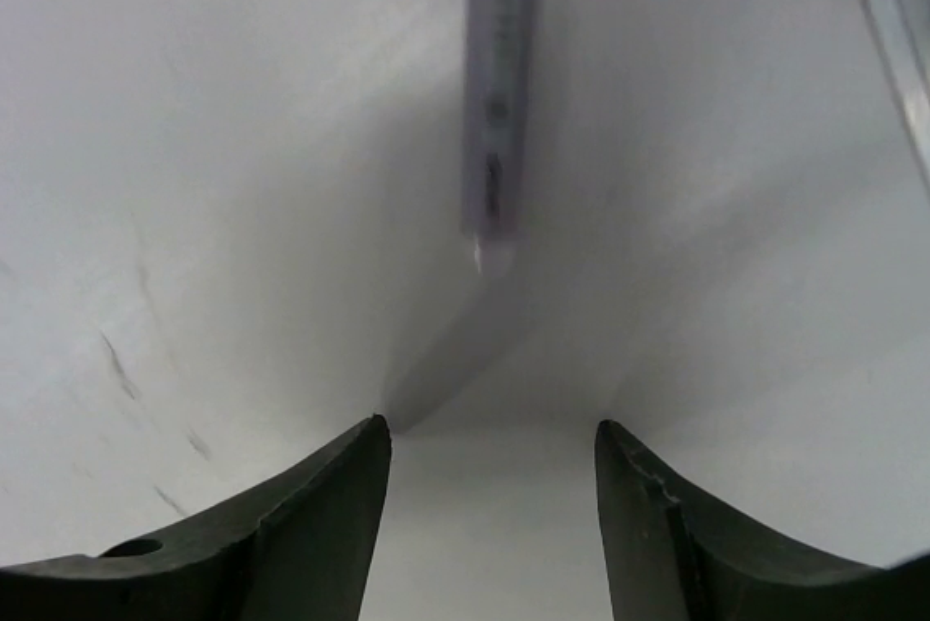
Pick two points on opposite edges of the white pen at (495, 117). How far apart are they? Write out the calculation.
True size ≈ 1.1 cm
Endpoints: (465, 116), (524, 119)
Size in pixels = √((524 − 465)² + (119 − 116)²) = 59 px
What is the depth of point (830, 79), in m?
0.111
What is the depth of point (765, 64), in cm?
11.0
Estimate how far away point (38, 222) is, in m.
0.129
